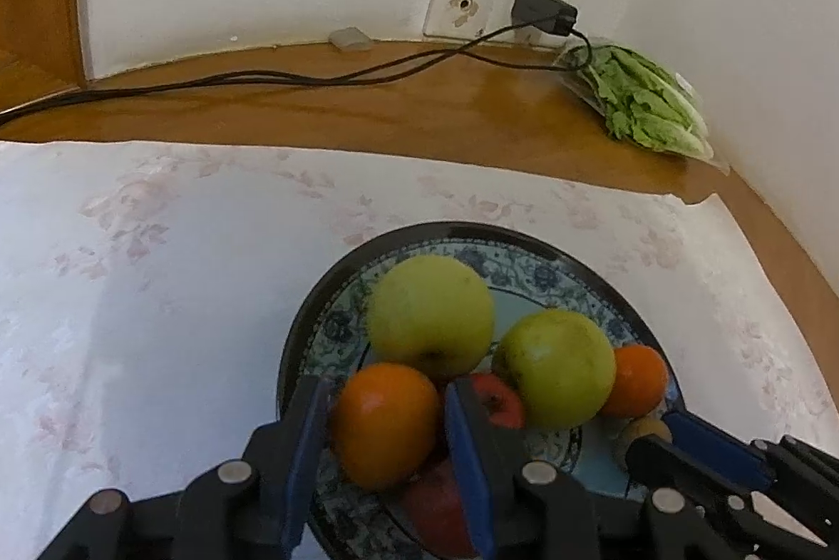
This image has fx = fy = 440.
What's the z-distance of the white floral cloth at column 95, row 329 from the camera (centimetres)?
14 centimetres
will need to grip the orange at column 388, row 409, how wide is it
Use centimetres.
3 centimetres
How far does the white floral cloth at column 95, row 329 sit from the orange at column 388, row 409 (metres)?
0.12 metres
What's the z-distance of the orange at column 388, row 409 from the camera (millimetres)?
116 millimetres
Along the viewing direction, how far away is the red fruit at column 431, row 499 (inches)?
4 inches
